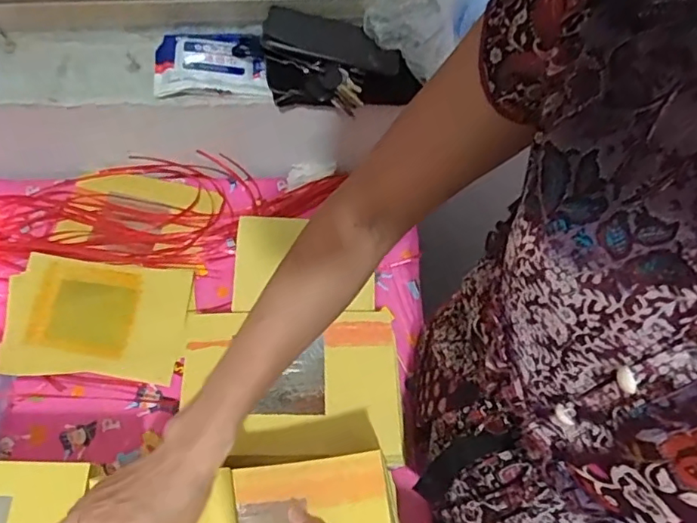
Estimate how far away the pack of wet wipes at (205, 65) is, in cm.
71.3
